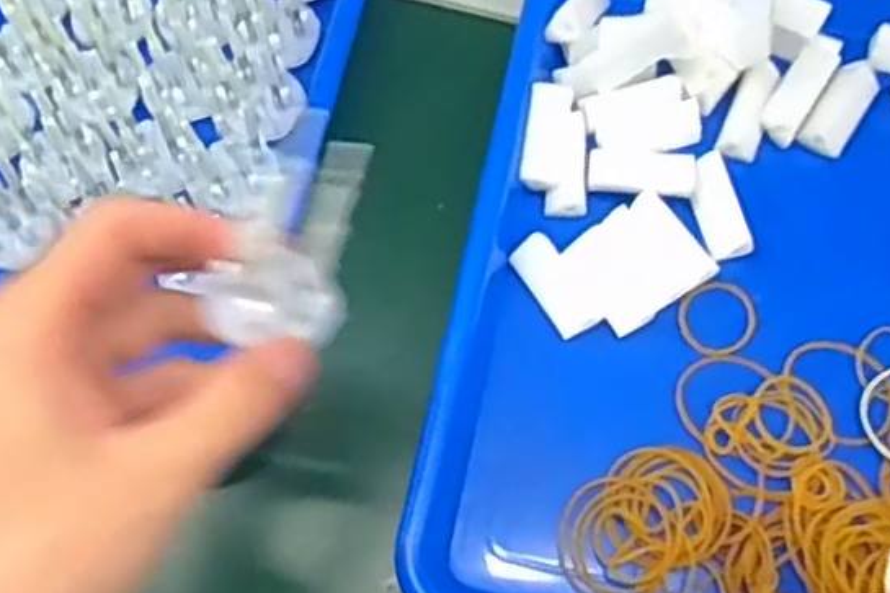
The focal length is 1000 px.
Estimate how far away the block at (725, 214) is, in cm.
43.5
